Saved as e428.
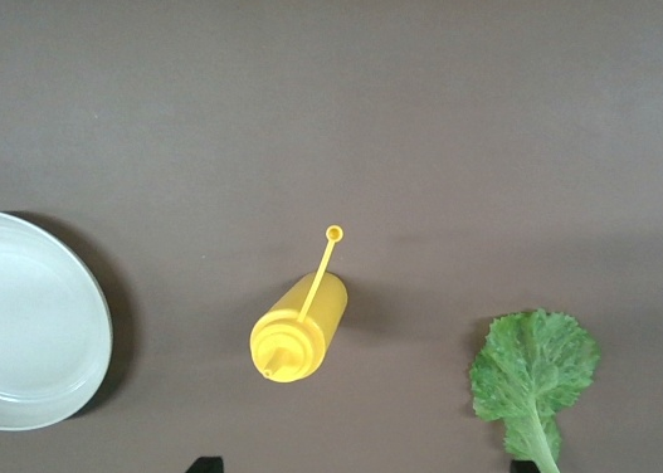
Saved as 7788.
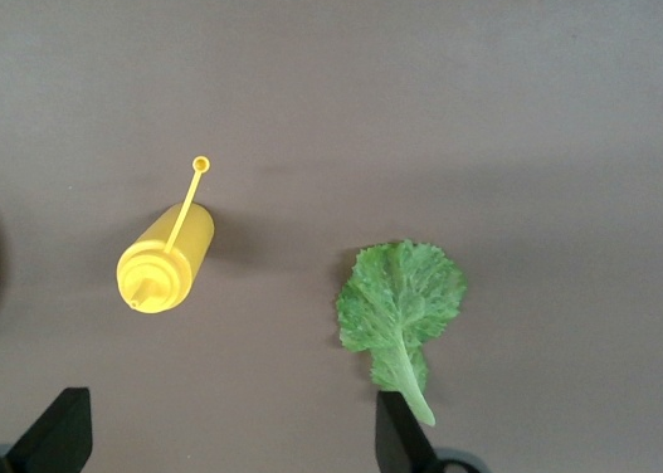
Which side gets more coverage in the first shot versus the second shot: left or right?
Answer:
left
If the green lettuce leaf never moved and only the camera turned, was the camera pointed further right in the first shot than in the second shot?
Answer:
no
